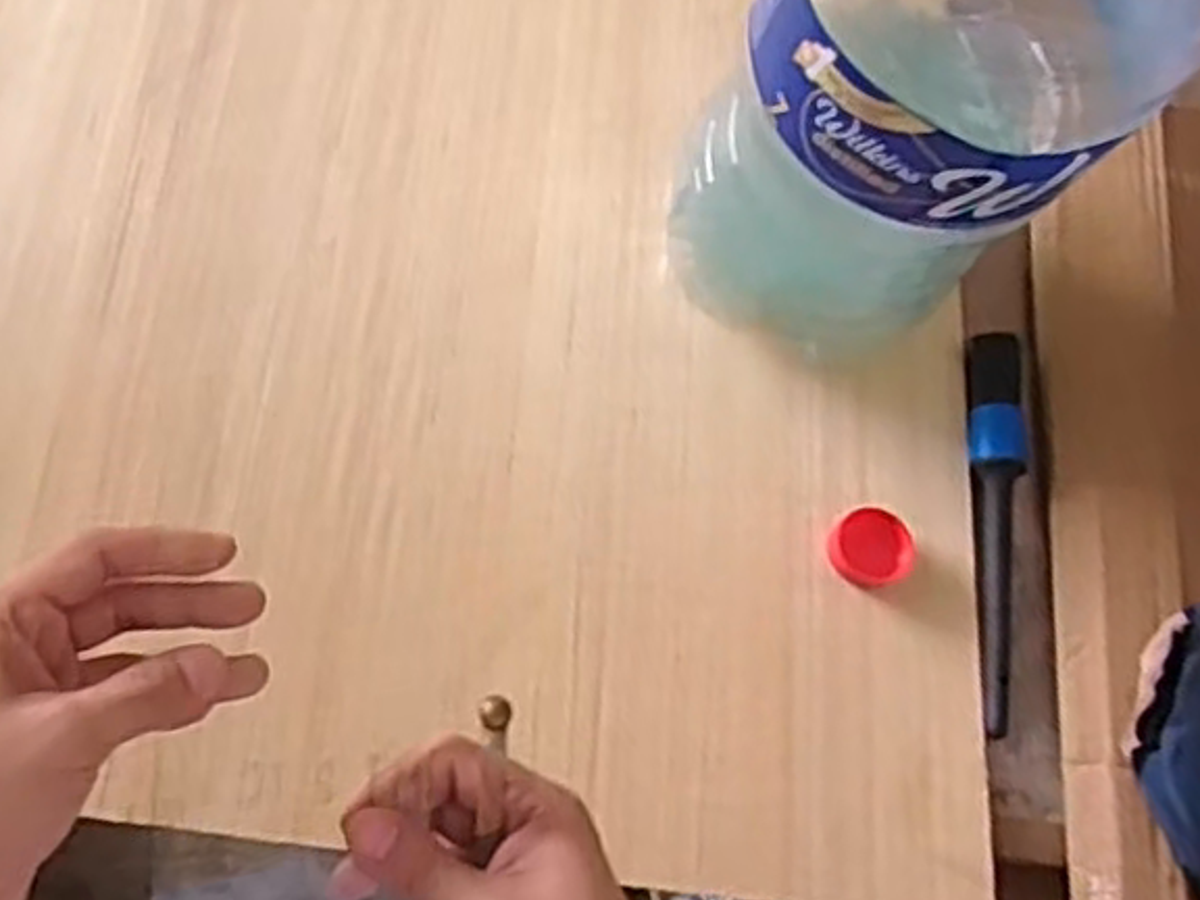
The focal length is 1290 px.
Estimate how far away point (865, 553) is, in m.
0.664
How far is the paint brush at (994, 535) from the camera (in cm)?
68.7
